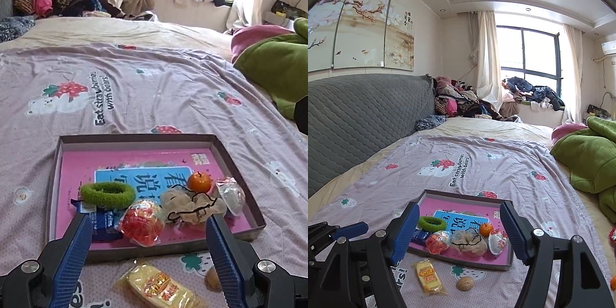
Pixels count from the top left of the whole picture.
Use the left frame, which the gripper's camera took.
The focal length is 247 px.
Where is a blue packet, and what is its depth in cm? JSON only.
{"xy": [101, 220], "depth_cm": 30.4}
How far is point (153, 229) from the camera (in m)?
0.283
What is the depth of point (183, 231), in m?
0.335
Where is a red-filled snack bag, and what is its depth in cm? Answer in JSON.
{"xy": [142, 222], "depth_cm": 28.1}
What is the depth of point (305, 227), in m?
0.348
